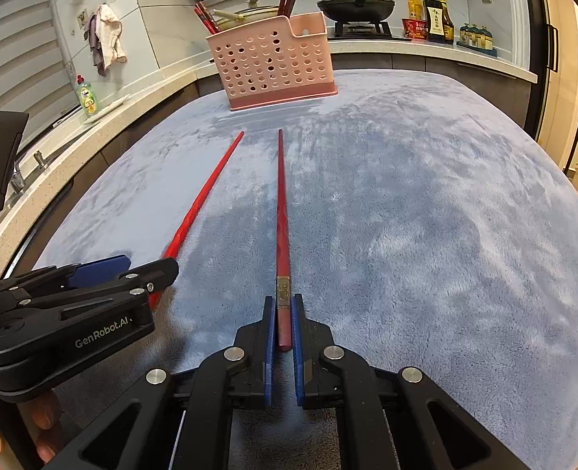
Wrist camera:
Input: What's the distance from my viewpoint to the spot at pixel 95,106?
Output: 71.3 centimeters
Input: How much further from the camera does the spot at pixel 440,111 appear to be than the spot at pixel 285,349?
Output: 15.0 centimeters
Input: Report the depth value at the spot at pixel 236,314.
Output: 12.8 centimeters
